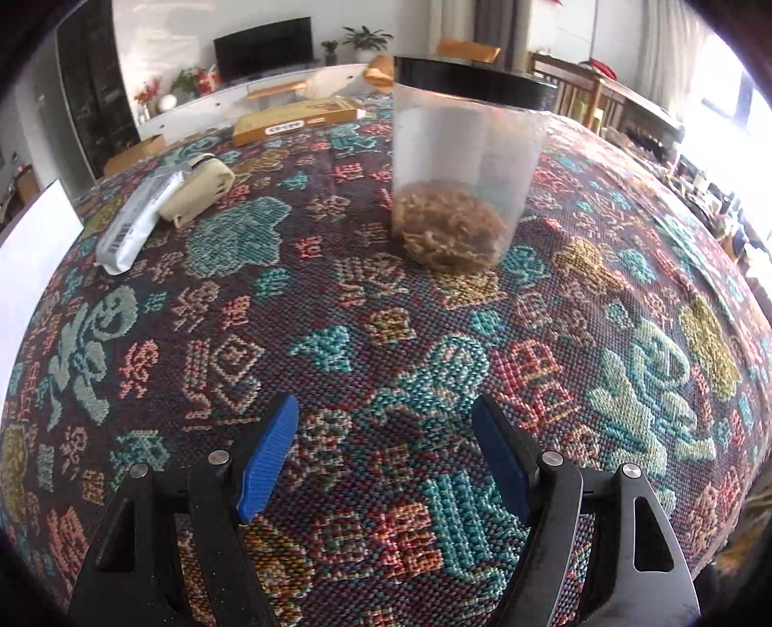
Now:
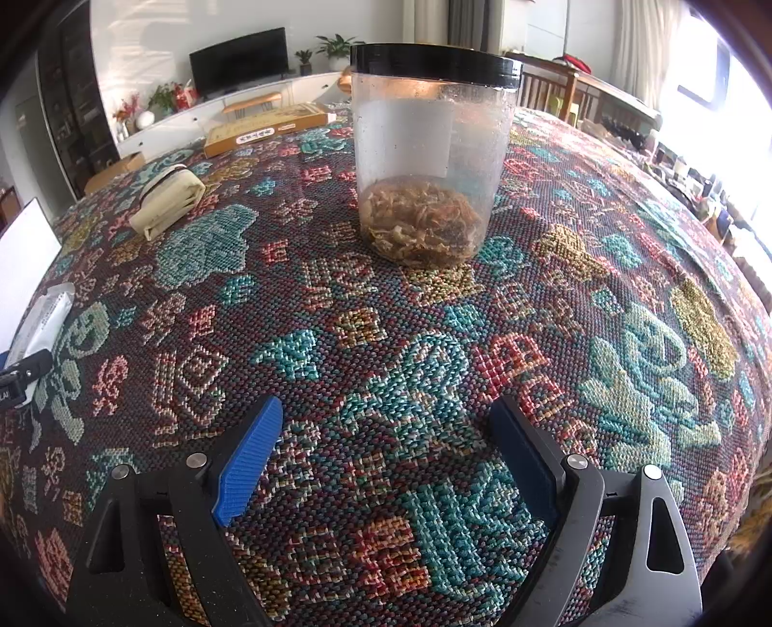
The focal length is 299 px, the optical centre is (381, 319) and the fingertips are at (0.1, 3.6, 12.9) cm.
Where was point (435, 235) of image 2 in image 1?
[464, 242]
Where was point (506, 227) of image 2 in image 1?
[529, 237]
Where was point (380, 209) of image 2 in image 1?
[412, 212]
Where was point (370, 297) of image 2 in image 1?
[401, 298]
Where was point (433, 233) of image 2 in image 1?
[462, 240]
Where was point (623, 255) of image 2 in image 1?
[638, 270]
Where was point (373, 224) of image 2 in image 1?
[405, 228]
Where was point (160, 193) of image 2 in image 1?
[190, 181]
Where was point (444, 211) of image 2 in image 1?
[473, 220]
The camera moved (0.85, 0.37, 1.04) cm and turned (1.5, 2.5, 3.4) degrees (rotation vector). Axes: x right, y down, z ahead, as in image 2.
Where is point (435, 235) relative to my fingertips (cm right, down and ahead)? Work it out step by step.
Match in image 1: (464, 242)
Lens distortion: small
Corrected for the turn = (464, 242) rotated by (-1.5, -2.5, -3.4) degrees = (445, 247)
Disparity in y = 247 - 235 = 12 px
Pixels from centre = 247 - 319 = -72 px
Depth = (focal length × move down - pixels from centre × move ahead) / disparity = (299 × 0.37 - (-72) × 1.04) / 12 = (110.63 - (-74.88)) / 12 = 185.51 / 12 = 15.5 cm
Right of the camera ≈ 2.9 cm
Down from the camera ≈ -4.5 cm
Offset = (right, down, depth) - fingertips = (2.9, -4.5, 15.5) - (0.1, 3.6, 12.9) = (2.8, -8.1, 2.6) cm
Would the fingertips close on that exact spot? no
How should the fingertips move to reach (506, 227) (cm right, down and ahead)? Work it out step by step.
Match in image 1: (529, 237)
Lens distortion: too large to triangulate
Depth ≈ 19.0 cm
Right of the camera ≈ 8.7 cm
Down from the camera ≈ -6.4 cm
Offset = (right, down, depth) - fingertips = (8.7, -6.4, 19.0) - (0.1, 3.6, 12.9) = (8.6, -10.0, 6.1) cm
Would the fingertips close on that exact spot? no
